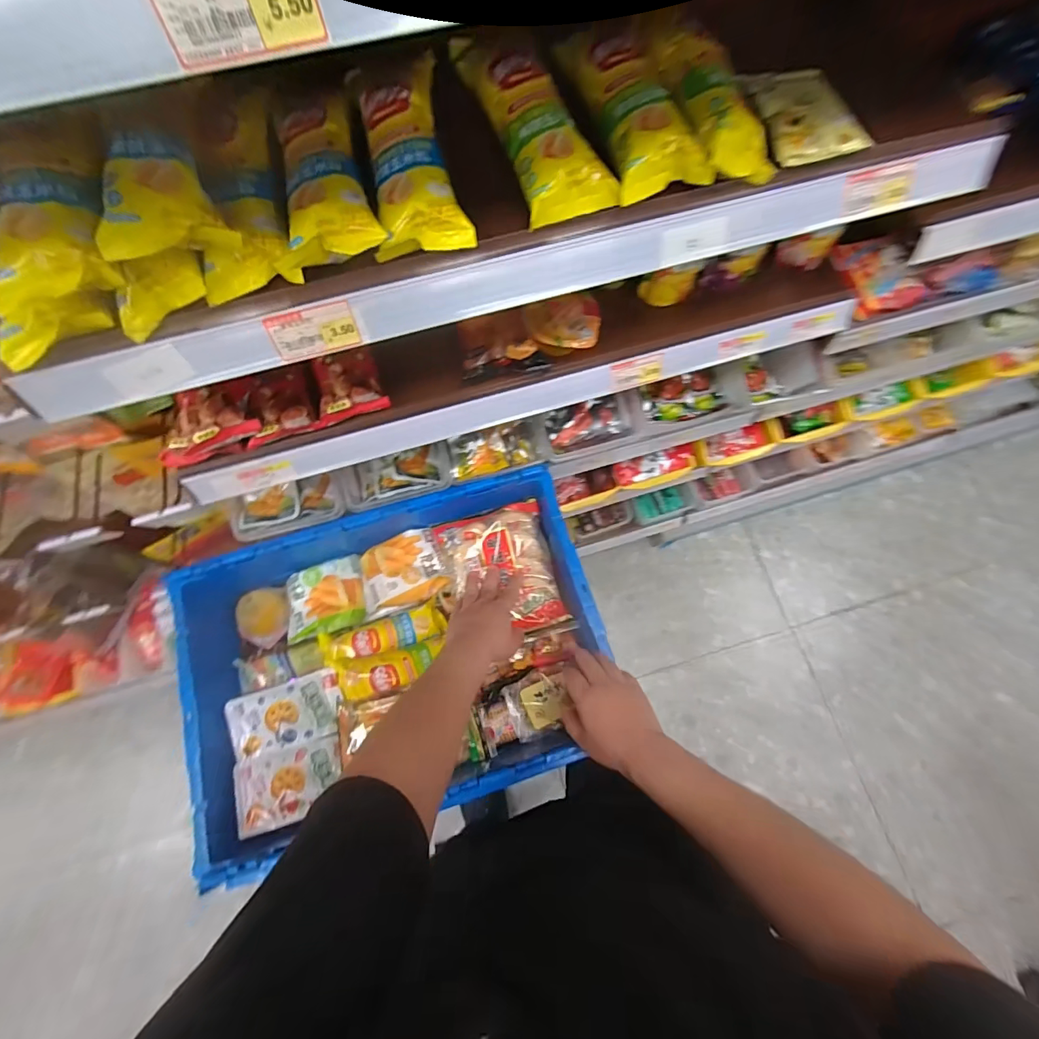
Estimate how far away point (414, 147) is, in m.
0.37
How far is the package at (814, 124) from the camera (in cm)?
43.6
